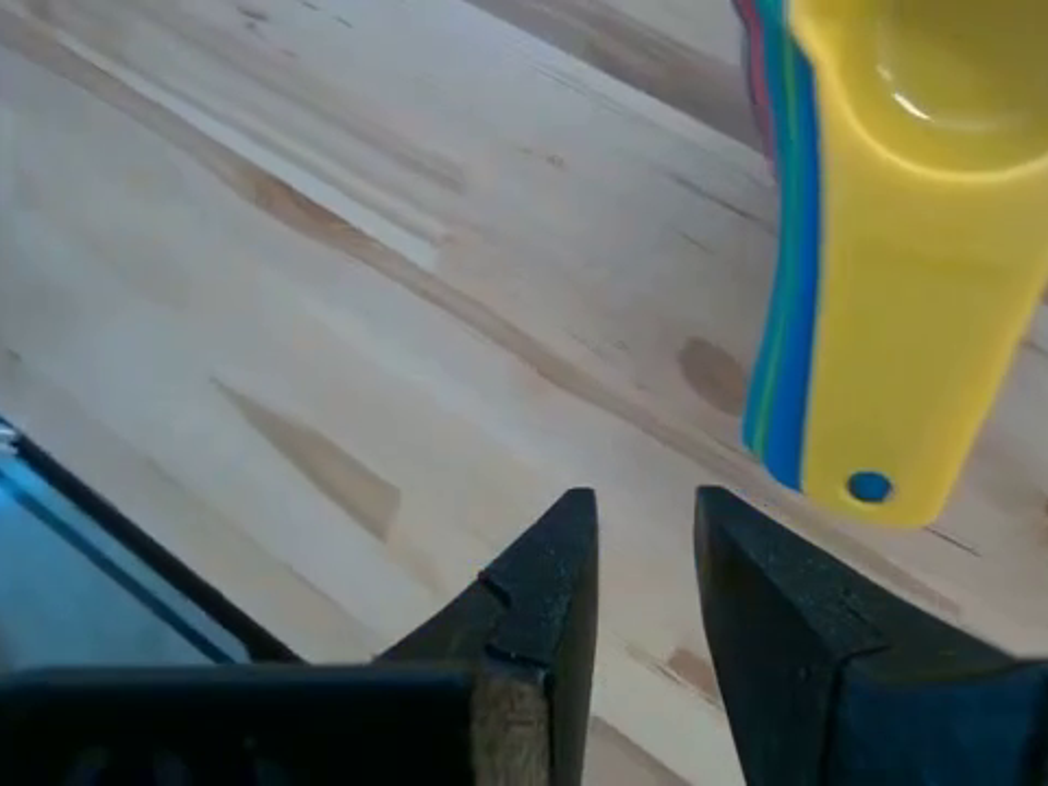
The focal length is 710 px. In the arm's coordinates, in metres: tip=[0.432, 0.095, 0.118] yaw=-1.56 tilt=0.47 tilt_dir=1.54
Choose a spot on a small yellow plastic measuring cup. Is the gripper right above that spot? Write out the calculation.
Small yellow plastic measuring cup: at (987, 97)
Where the gripper would land: (759, 391)
Offset right in the picture ≈ 0.037 m
Offset up in the picture ≈ 0.062 m
Picture right, in the arm's axes = (cos(yaw), sin(yaw)) = (cos(-1.56), sin(-1.56)) = (0.011, -1.000)
Picture up, in the arm's axes = (-sin(yaw), cos(yaw)) = (1.000, 0.011)
Move = offset right · picture right + offset up · picture up = 0.037 · (0.011, -1.000) + 0.062 · (1.000, 0.011) = (0.062, -0.036) m
Target = tip + move = (0.432, 0.095) + (0.062, -0.036) = (0.494, 0.059) m
Length of the move = √(0.062² + (-0.036)²) = 0.072 m
Lined up (within 0.02 m)? 0.072 ≥ 0.02, so no
